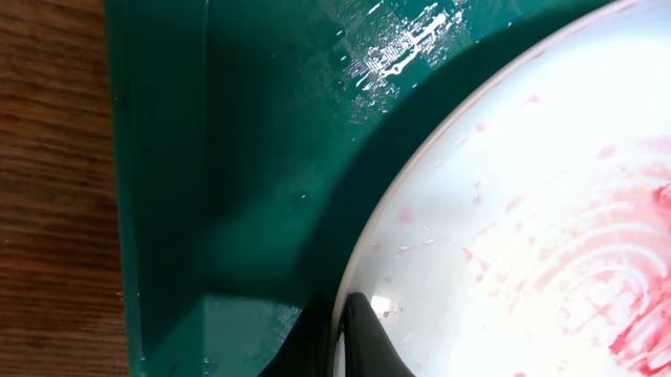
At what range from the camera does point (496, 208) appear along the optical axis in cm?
9.5

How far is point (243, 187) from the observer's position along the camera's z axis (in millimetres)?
85

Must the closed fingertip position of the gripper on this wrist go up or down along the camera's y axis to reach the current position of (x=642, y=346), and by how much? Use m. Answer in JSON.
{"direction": "down", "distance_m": 0.021}

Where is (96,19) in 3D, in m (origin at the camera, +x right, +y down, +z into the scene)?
(-0.053, -0.037, 0.073)

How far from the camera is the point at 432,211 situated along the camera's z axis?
0.301ft

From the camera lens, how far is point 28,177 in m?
0.081

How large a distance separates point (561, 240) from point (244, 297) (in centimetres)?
9.6

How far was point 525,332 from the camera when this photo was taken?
11.1cm

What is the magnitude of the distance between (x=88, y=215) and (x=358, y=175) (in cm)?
7.0

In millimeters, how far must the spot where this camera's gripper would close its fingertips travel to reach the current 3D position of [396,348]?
25

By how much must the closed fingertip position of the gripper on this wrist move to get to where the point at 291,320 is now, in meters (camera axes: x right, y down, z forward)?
(-0.013, 0.005, 0.005)

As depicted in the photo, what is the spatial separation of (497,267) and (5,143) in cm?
13.1

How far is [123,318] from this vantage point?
0.316 feet

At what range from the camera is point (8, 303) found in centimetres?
9.0

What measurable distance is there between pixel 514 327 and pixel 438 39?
0.092m

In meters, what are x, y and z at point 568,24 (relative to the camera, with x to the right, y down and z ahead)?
(0.058, -0.042, 0.085)

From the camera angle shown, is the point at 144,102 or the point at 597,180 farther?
the point at 597,180

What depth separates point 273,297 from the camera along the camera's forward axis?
0.096 m

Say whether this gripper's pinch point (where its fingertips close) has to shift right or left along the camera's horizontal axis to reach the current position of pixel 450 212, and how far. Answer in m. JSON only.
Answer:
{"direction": "right", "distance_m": 0.031}

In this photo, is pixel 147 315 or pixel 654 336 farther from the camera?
pixel 654 336

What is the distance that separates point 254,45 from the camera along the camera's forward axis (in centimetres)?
7.6

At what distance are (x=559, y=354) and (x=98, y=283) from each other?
147 millimetres

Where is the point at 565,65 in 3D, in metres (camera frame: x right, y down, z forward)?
(0.059, -0.032, 0.087)
